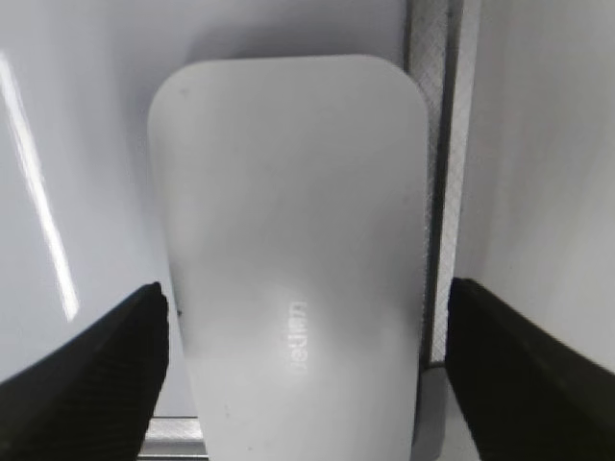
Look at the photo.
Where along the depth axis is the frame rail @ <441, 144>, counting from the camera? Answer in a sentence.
In this image, the depth of the frame rail @ <441, 144> is roughly 13.1 cm.
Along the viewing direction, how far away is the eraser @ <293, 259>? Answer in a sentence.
Looking through the camera, the eraser @ <293, 259> is about 11.5 cm away.
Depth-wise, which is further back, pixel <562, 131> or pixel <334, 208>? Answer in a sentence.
From the camera's viewpoint, the farther of pixel <562, 131> and pixel <334, 208> is pixel <562, 131>.
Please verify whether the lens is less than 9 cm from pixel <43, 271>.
No.
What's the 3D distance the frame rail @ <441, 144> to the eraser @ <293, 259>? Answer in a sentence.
distance from the frame rail @ <441, 144> to the eraser @ <293, 259> is roughly 5.3 cm
